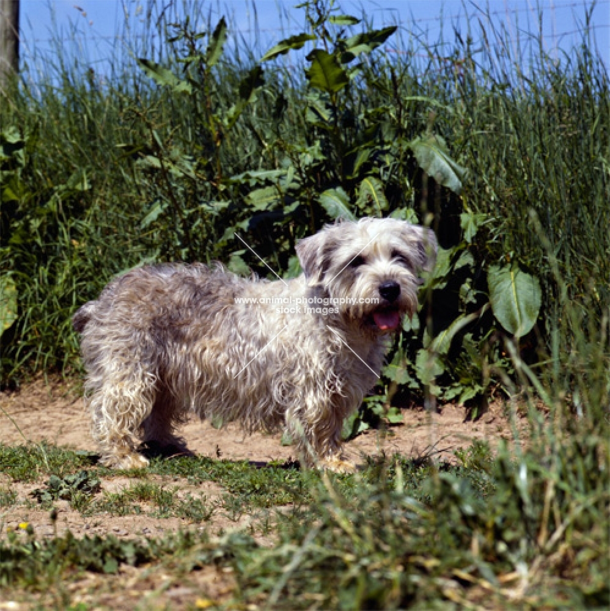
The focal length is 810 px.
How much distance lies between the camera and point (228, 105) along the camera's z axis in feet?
26.6

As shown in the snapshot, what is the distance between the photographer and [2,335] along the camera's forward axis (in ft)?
25.1

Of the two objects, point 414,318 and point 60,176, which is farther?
point 60,176

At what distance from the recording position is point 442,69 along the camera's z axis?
23.6 feet

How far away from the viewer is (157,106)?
24.7 feet

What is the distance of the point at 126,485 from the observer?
15.3ft

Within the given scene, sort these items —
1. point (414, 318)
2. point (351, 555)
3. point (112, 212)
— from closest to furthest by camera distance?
point (351, 555), point (414, 318), point (112, 212)

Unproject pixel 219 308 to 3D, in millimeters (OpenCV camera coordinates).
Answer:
(-571, 23, 5410)

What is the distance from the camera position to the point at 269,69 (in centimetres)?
808

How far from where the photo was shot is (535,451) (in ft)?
8.15

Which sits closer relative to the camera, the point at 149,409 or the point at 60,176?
the point at 149,409

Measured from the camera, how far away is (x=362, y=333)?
496 centimetres

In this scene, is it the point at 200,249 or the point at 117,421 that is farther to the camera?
the point at 200,249

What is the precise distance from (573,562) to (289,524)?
1.42m

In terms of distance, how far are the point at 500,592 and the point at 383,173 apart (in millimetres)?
4835

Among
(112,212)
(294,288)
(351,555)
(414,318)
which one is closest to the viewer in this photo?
(351,555)

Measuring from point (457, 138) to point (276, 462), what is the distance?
3111 millimetres

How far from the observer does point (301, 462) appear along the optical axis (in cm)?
324

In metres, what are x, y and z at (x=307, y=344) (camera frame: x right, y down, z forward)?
(0.02, 0.25, 5.07)

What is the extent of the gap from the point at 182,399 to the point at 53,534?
2.17 metres

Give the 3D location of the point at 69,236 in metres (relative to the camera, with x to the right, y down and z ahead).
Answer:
(-2.27, -0.67, 7.81)

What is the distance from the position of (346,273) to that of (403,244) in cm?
41

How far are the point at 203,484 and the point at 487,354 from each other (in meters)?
2.54
